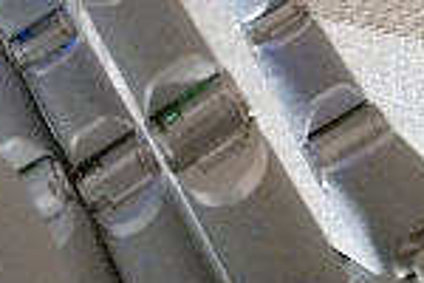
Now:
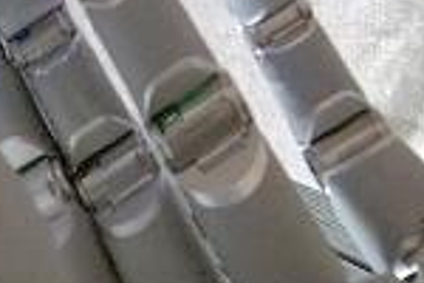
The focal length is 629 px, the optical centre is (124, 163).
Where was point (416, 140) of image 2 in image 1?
out of view
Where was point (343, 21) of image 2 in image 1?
out of view
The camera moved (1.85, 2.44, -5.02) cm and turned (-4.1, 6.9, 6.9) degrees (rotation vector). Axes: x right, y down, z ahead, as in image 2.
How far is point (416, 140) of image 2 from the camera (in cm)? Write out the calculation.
In image 1: out of view, so can't triangulate
Estimated depth ≈ 55.8 cm
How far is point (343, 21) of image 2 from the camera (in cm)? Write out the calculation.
In image 1: out of view, so can't triangulate
Estimated depth ≈ 57.2 cm
